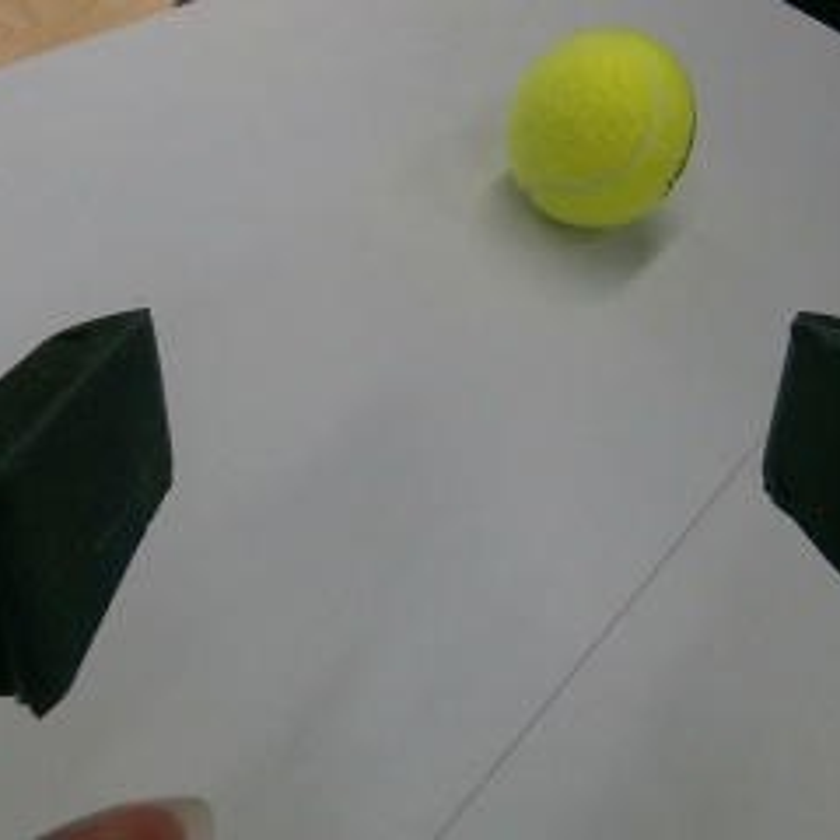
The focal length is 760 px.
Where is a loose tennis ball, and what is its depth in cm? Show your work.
Position in the image: (603, 124)
Opposite edges: (509, 129), (694, 129)
Apparent size = 694 - 509 = 185 px
Real size ≈ 6.2 cm
Distance = focal length * real size / apparent size = 760 * 6.2 / 185 = 25.5 cm
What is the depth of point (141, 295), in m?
0.241
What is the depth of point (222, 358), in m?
0.232
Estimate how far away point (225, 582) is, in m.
0.194
